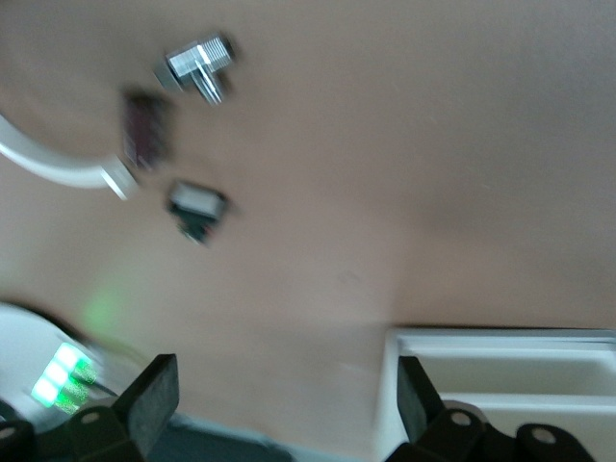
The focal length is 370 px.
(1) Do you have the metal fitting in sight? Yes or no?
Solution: Yes.
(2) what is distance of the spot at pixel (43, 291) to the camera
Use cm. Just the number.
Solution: 49.0
